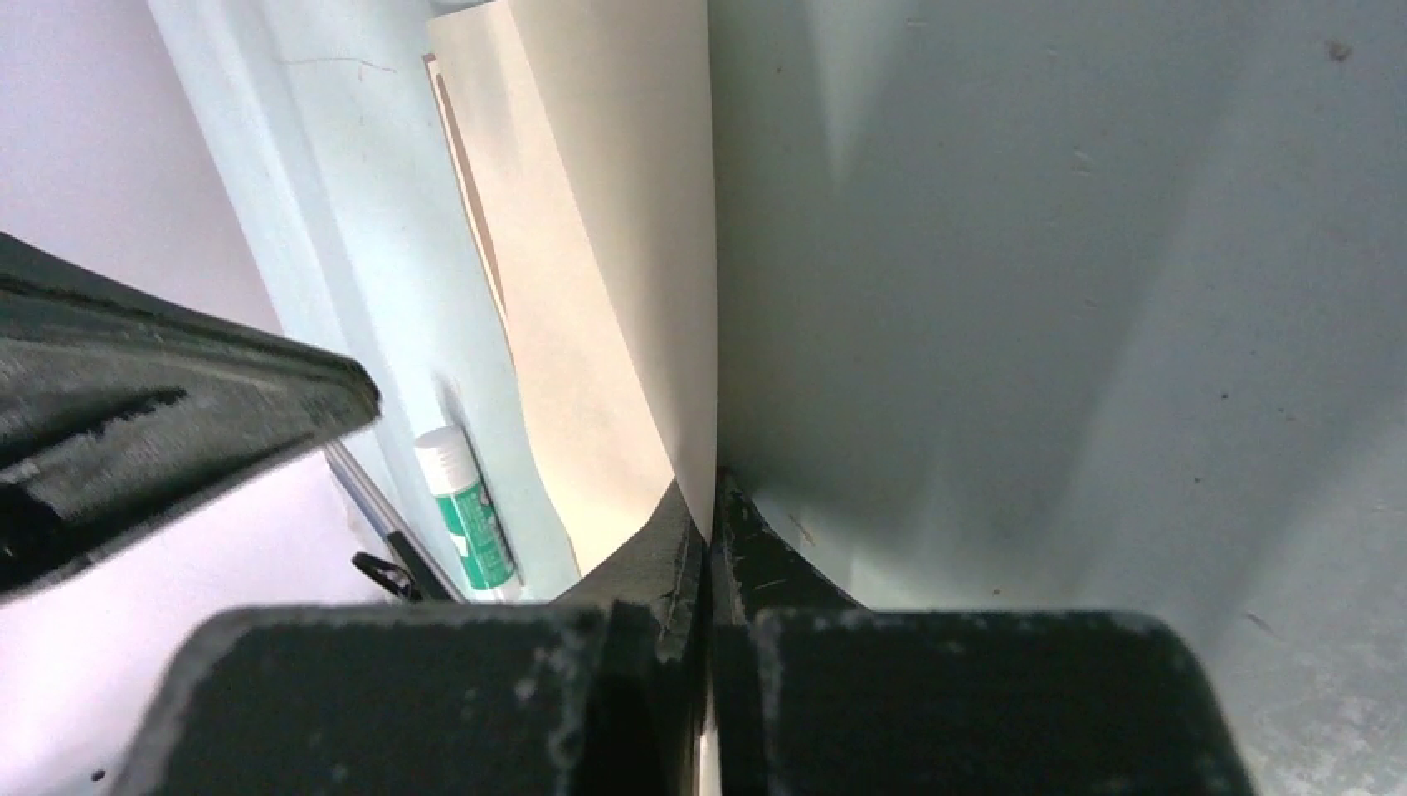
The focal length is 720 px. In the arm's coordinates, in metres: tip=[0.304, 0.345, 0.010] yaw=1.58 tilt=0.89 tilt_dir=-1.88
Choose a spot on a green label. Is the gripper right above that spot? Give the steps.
Green label: at (467, 506)
Spot straight below the gripper: (718, 476)
Error right in the image ≈ -0.134 m
Error up in the image ≈ -0.102 m
Image right, in the arm's axes = (cos(yaw), sin(yaw)) = (cos(1.58), sin(1.58)) = (-0.009, 1.000)
Image up, in the arm's axes = (-sin(yaw), cos(yaw)) = (-1.000, -0.009)
Move = error right · image right + error up · image up = -0.134 · (-0.009, 1.000) + (-0.102) · (-1.000, -0.009) = (0.103, -0.133) m
Goal = tip + move = (0.304, 0.345) + (0.103, -0.133) = (0.407, 0.212) m
Length of the move = √(0.103² + (-0.133)²) = 0.168 m
Lined up (within 0.02 m)? 0.168 ≥ 0.02, so no
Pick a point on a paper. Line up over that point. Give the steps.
Paper: at (573, 75)
Spot straight below the gripper: (718, 476)
Error right in the image ≈ -0.024 m
Error up in the image ≈ 0.077 m
Image right, in the arm's axes = (cos(yaw), sin(yaw)) = (cos(1.58), sin(1.58)) = (-0.009, 1.000)
Image up, in the arm's axes = (-sin(yaw), cos(yaw)) = (-1.000, -0.009)
Move = error right · image right + error up · image up = -0.024 · (-0.009, 1.000) + 0.077 · (-1.000, -0.009) = (-0.077, -0.025) m
Goal = tip + move = (0.304, 0.345) + (-0.077, -0.025) = (0.227, 0.320) m
Length of the move = √((-0.077)² + (-0.025)²) = 0.081 m
Already lined up (within 0.02 m)? 0.081 ≥ 0.02, so no
